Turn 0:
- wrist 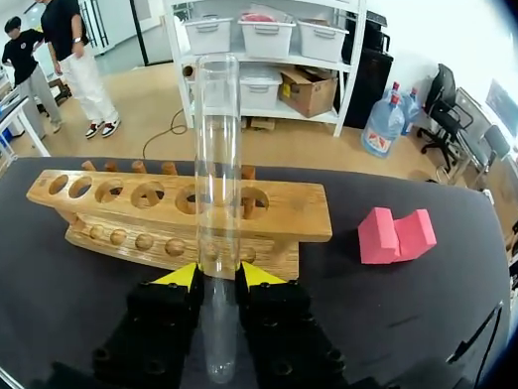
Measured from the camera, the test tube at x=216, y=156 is 9 centimetres away.
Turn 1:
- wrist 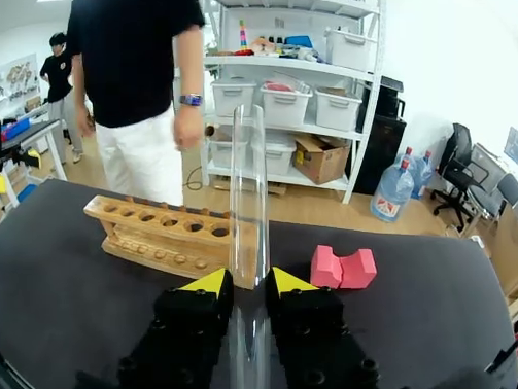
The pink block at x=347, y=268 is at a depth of 26 centimetres.
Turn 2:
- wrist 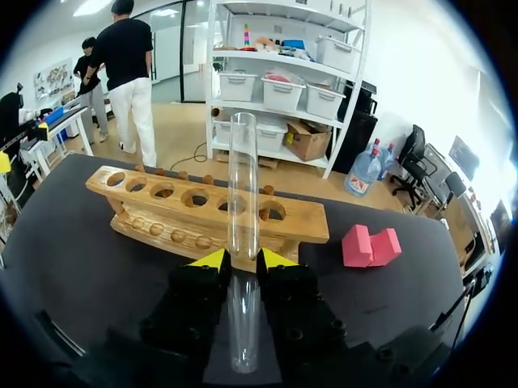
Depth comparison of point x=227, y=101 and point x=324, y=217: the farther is point x=227, y=101.
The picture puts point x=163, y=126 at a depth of 214 centimetres.
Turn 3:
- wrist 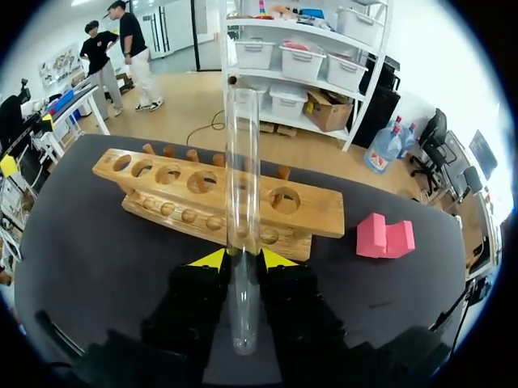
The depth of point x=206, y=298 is 6 centimetres.
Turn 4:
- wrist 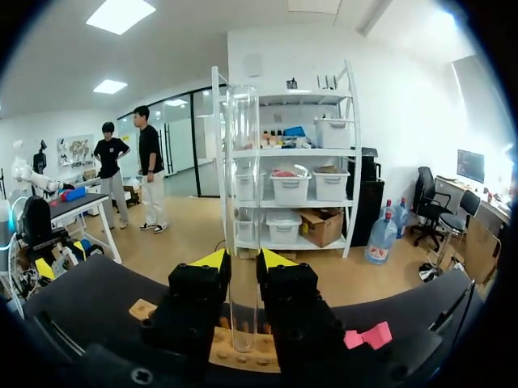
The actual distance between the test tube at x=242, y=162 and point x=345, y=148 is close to 133 centimetres.
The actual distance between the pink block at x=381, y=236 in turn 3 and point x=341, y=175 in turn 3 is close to 126 centimetres.
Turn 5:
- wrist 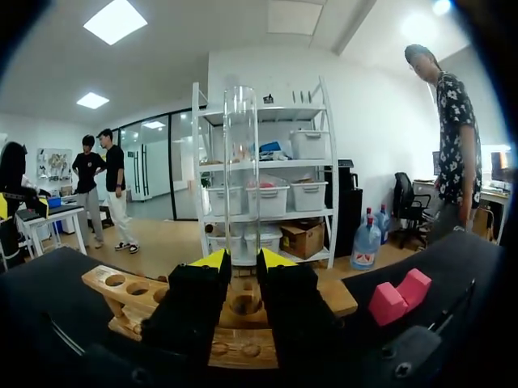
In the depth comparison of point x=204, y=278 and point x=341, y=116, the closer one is point x=204, y=278.
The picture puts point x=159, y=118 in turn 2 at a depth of 236 centimetres.
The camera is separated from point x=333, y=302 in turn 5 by 8 centimetres.
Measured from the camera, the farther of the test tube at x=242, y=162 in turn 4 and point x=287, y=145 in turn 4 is point x=287, y=145 in turn 4.
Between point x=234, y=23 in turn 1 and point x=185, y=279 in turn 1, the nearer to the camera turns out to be point x=185, y=279 in turn 1.
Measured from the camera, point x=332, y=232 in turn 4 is 134 centimetres away.
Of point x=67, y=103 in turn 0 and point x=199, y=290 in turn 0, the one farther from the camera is point x=67, y=103 in turn 0.
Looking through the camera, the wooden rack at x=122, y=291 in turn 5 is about 9 centimetres away.
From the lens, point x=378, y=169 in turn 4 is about 137 centimetres away.
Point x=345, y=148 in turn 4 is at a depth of 115 centimetres.
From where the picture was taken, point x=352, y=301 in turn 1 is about 24 centimetres away.
